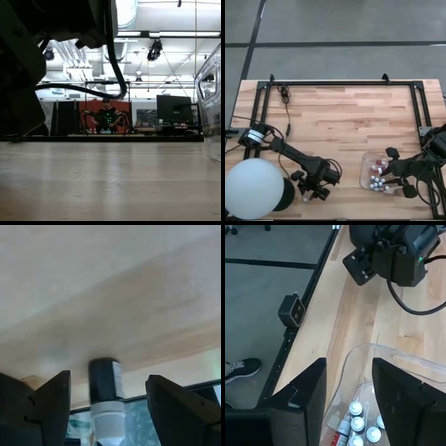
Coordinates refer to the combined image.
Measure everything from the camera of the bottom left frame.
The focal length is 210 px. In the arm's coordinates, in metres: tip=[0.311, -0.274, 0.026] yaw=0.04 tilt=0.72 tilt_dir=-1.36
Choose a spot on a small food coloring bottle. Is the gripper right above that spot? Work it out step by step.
Small food coloring bottle: at (104, 388)
Spot straight below the gripper: (111, 381)
Offset right in the image: about -0.005 m
Offset up in the image: about 0.008 m (measured parallel to the ground, though from here the point appears below the landing spot)
Image right, in the arm's axes = (cos(yaw), sin(yaw)) = (cos(0.04), sin(0.04)) = (0.999, 0.040)
Image up, in the arm's axes = (-sin(yaw), cos(yaw)) = (-0.040, 0.999)
Move = offset right * image right + offset up * image up = -0.005 * (0.999, 0.040) + 0.008 * (-0.040, 0.999) = (-0.005, 0.008) m
New position = tip + move = (0.311, -0.274) + (-0.005, 0.008) = (0.306, -0.266) m
Length of the move = sqrt((-0.005)^2 + 0.008^2) = 0.009 m
Lined up (within 0.02 m)? 0.009 < 0.02, so yes
